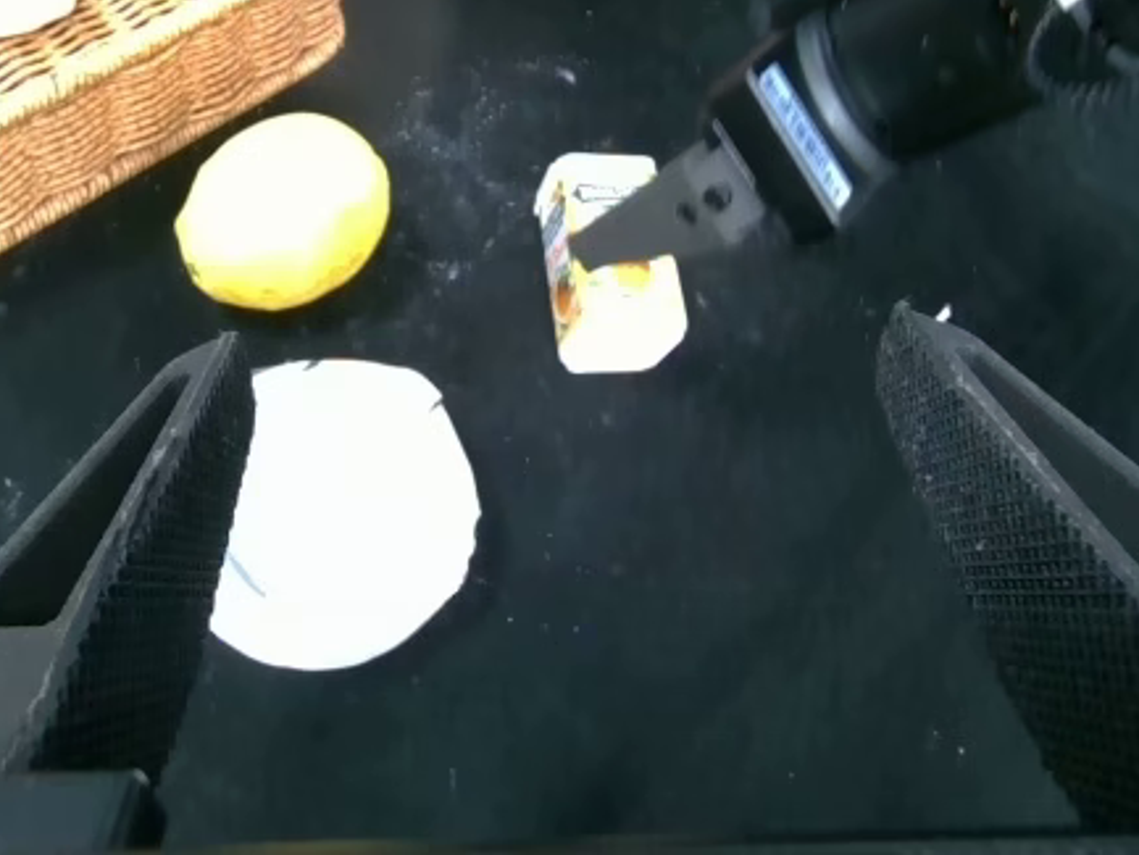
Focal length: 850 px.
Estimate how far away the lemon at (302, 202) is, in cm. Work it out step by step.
Real span: about 7.9 cm
Endpoints: (184, 262), (382, 163)
Span in the image = sqrt((382 - 184)^2 + (262 - 163)^2) = 221 px
Distance from the camera = focal length * real span / span in the image = 850 * 7.9 / 221 = 30.4 cm
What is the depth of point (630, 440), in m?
0.343
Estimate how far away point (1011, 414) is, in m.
0.095
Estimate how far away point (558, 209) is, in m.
0.343
